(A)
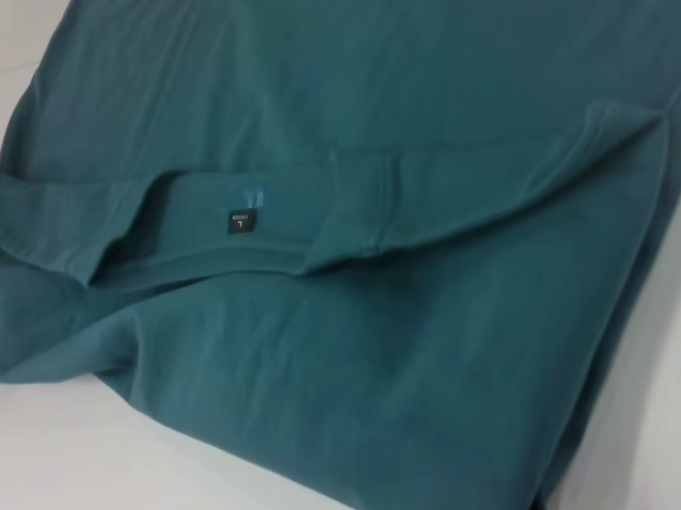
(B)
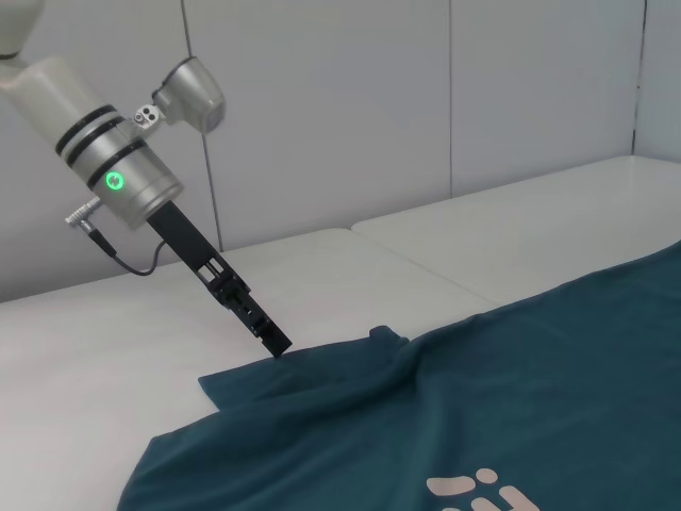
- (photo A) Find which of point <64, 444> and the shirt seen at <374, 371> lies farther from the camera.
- Point <64, 444> is further away.
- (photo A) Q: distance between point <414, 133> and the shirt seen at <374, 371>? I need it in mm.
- Roughly 119 mm.
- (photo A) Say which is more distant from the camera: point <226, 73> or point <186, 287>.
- The farther one is point <226, 73>.
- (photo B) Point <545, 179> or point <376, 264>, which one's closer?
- Point <376, 264>.
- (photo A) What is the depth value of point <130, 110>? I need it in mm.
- Maybe 466 mm.
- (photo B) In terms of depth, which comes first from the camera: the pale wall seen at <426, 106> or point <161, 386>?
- That's point <161, 386>.
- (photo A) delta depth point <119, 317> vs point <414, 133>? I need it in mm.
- 50 mm.
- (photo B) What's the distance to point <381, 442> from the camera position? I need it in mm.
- It's 457 mm away.
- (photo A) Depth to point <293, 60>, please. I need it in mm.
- Approximately 389 mm.
